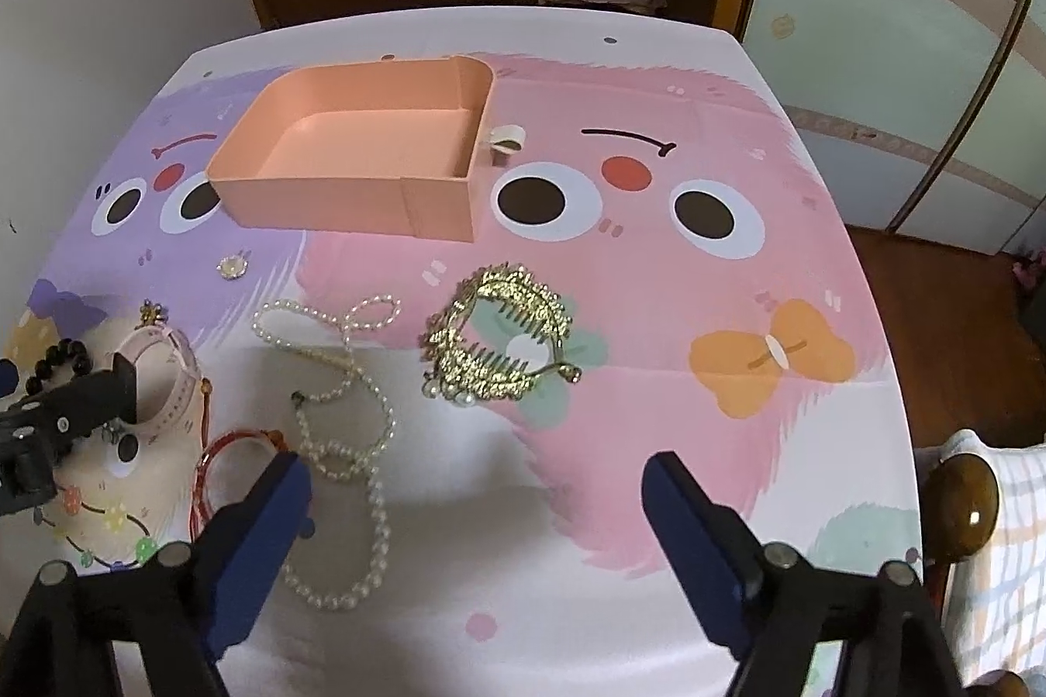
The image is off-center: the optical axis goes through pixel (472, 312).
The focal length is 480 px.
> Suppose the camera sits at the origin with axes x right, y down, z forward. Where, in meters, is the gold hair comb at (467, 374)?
(-0.004, 0.023, 0.223)
